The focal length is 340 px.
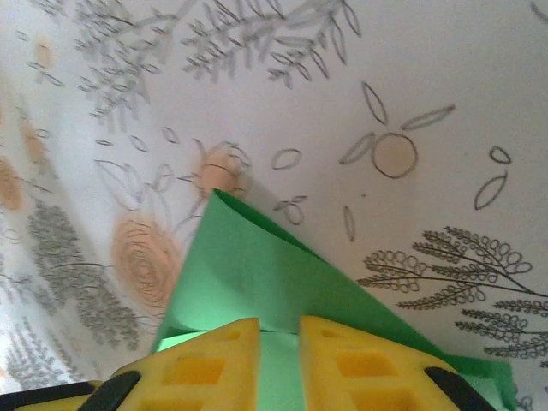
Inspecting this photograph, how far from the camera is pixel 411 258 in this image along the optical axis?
73 millimetres

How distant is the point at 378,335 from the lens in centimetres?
8.1

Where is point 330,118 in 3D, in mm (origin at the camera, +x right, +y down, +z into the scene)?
(12, -19, 74)

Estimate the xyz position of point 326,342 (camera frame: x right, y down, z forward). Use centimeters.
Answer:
(1.1, 3.0, 7.3)

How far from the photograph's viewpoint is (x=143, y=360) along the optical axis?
2.66 inches

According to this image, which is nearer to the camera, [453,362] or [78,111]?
[453,362]

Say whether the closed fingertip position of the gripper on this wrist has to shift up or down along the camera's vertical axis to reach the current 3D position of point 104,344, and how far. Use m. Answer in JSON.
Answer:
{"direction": "down", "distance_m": 0.031}

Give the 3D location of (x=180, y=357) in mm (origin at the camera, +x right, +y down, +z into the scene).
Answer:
(-20, 32, 69)

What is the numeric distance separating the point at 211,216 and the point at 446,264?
61 millimetres

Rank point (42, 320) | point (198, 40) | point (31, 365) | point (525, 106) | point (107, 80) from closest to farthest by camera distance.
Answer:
point (525, 106)
point (198, 40)
point (107, 80)
point (42, 320)
point (31, 365)

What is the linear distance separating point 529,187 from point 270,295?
2.57 inches

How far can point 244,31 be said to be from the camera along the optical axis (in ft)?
0.261

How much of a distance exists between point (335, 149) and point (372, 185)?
0.012 m

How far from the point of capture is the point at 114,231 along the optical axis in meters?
0.129

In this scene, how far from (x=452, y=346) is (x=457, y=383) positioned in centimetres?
1.7

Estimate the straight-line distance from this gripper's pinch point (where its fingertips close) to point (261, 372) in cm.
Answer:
2.3

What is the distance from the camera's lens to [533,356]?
0.215 ft

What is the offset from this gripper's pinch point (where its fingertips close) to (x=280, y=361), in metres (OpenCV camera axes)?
(0.000, 0.012, 0.009)

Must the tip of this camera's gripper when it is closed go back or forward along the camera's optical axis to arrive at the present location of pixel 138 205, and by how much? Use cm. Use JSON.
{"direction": "forward", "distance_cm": 2.4}

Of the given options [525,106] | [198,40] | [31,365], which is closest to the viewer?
[525,106]

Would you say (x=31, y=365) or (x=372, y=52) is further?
(x=31, y=365)

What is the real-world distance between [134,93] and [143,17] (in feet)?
0.072

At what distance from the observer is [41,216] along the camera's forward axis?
158mm

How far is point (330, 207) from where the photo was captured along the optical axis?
0.080 m

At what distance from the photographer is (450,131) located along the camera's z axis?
0.063 meters
